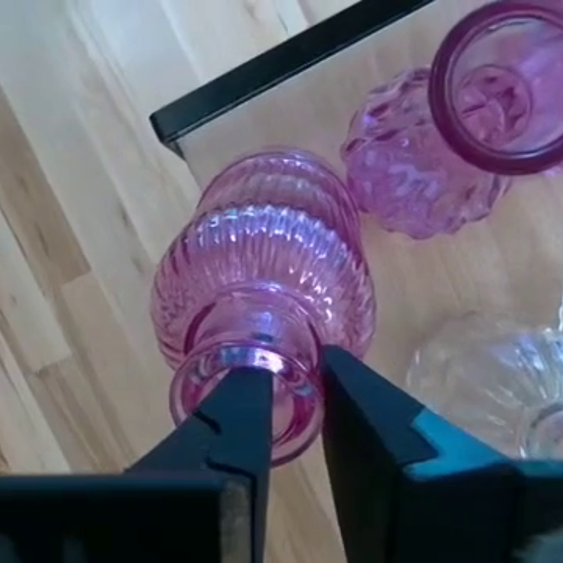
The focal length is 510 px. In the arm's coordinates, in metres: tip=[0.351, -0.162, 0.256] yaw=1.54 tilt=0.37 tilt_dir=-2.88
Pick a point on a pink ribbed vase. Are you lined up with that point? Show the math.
Pink ribbed vase: pixel (266, 282)
Where the gripper would land: (297, 367)
Gap right in the image ≈ -0.007 m
Gap up in the image ≈ 0.019 m
Image right, in the arm's axes = (cos(yaw), sin(yaw)) = (cos(1.54), sin(1.54)) = (0.031, 1.000)
Image up, in the arm's axes = (-sin(yaw), cos(yaw)) = (-1.000, 0.031)
Move = gap right × image right + gap up × image up = -0.007 × (0.031, 1.000) + 0.019 × (-1.000, 0.031) = (-0.019, -0.006) m
Target = tip + move = (0.351, -0.162) + (-0.019, -0.006) = (0.332, -0.168) m
Distance to move = √((-0.019)² + (-0.006)²) = 0.01992 m
Lined up (within 0.02 m)? 0.01992 < 0.02, so yes
